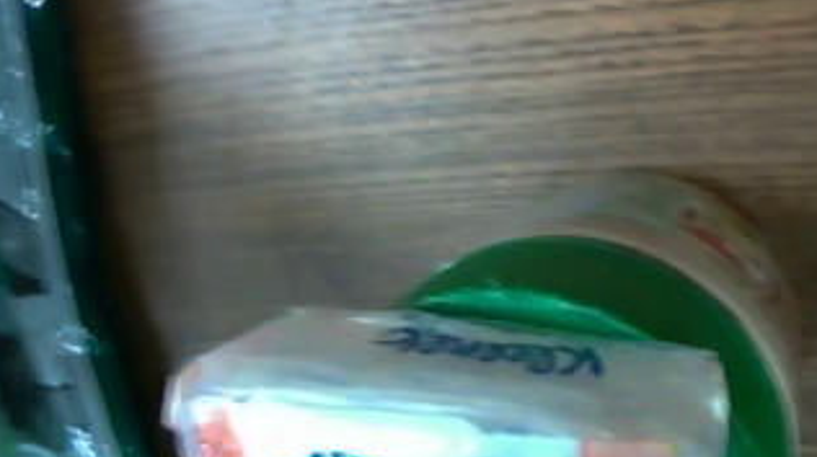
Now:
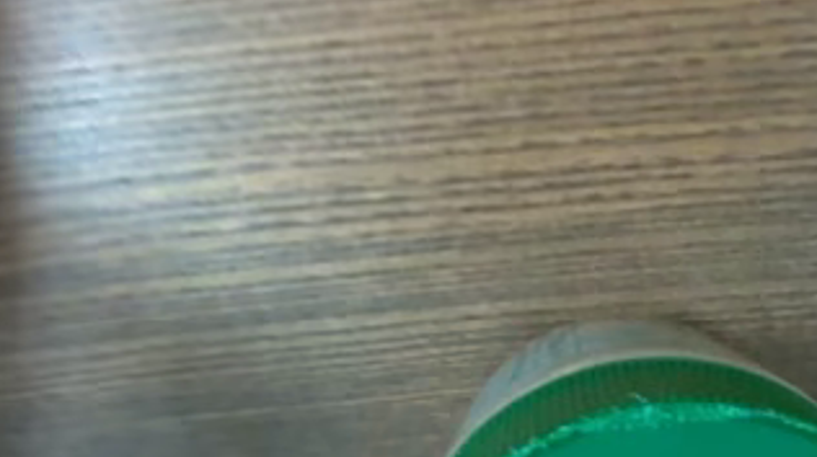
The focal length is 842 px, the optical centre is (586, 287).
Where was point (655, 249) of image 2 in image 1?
[666, 116]
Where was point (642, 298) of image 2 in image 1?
[652, 163]
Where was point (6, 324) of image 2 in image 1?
[151, 168]
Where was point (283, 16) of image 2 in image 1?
out of view
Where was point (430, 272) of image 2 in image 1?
[463, 134]
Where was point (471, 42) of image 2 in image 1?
out of view
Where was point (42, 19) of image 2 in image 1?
out of view
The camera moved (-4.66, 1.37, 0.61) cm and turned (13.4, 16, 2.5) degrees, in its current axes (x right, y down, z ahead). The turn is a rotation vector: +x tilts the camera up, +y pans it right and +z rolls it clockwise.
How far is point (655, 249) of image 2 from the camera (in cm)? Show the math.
In image 1: (666, 116)
Lens distortion: small
Corrected for the turn = (666, 116) rotated by (-13.4, -16, -2.5) degrees = (425, 317)
Disparity in x = 425 - 655 = -230 px
Pixels from centre = 425 - 586 = -161 px
Depth = (focal length × move right - pixels from centre × move ahead) / disparity = (842 × (-4.66) - (-161) × 0.61) / (-230) = (-3923.72 - (-98.21)) / (-230) = -3825.51 / (-230) = 16.6 cm
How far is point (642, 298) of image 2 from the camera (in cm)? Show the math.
In image 1: (652, 163)
Lens distortion: small
Corrected for the turn = (652, 163) rotated by (-13.4, -16, -2.5) degrees = (413, 364)
Disparity in x = 413 - 642 = -229 px
Pixels from centre = 413 - 586 = -173 px
Depth = (focal length × move right - pixels from centre × move ahead) / disparity = (842 × (-4.66) - (-173) × 0.61) / (-229) = (-3923.72 - (-105.53)) / (-229) = -3818.19 / (-229) = 16.7 cm
